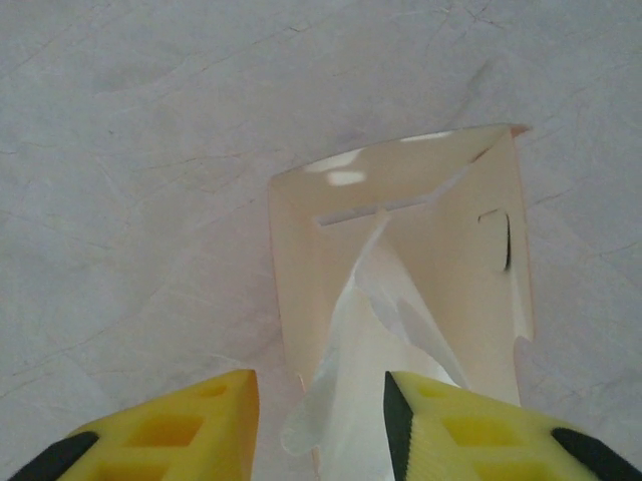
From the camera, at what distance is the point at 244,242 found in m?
0.192

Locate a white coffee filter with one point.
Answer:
[385, 346]

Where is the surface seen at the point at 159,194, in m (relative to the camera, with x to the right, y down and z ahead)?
(-0.078, -0.023, 0.196)

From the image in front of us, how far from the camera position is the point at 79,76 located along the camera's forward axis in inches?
7.94

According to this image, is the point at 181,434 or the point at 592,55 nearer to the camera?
the point at 181,434

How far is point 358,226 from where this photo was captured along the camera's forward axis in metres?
0.185

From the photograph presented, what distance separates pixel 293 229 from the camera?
7.38 inches

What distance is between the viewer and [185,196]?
19.5cm

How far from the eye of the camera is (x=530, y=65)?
0.606 feet

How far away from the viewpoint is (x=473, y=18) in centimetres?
18.8

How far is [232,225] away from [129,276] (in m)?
0.057

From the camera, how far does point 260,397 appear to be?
0.616ft

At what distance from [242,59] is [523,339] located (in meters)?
0.189

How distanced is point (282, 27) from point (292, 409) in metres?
0.186

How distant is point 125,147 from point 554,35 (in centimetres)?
21.5

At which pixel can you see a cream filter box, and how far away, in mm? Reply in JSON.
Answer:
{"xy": [421, 229], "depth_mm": 183}

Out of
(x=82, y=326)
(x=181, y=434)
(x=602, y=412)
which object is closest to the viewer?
(x=181, y=434)

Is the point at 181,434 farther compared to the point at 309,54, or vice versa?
the point at 309,54

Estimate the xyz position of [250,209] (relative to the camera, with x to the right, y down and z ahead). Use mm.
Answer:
(-32, -16, 192)
